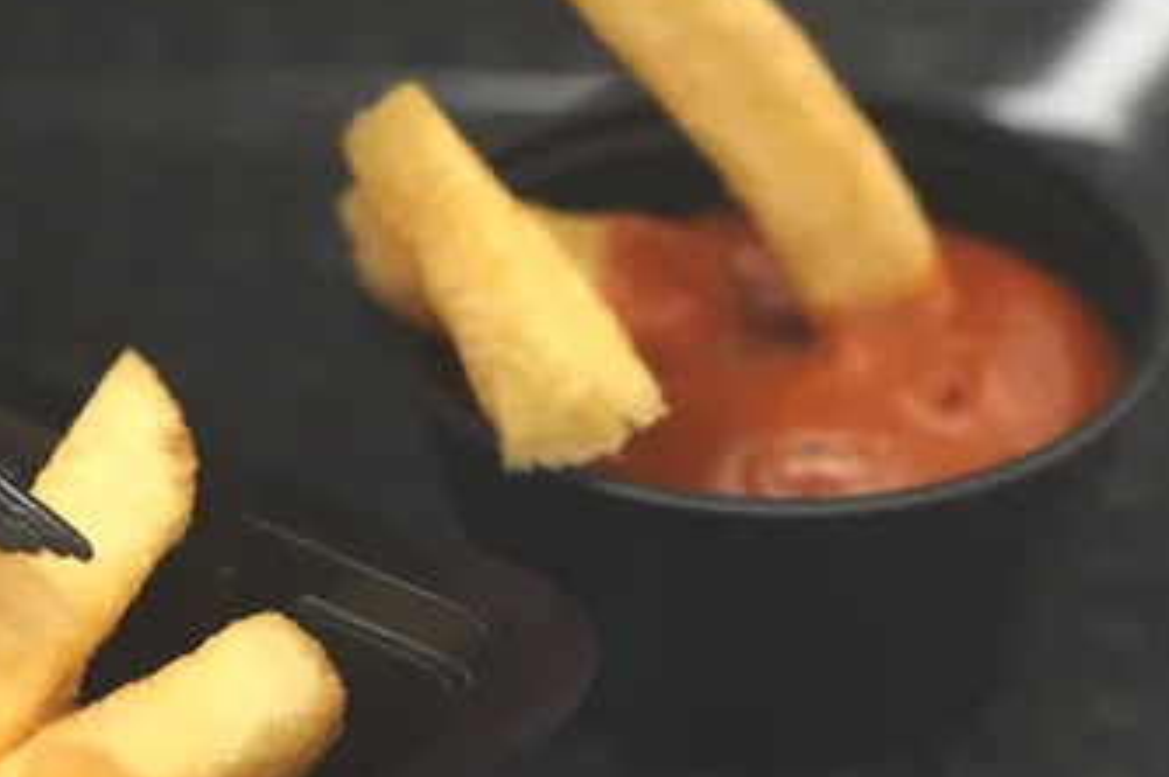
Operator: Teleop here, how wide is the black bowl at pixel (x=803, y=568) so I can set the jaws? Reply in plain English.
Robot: Something like 0.057 m.
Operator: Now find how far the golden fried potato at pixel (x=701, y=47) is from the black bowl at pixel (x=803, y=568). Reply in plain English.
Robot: roughly 0.043 m
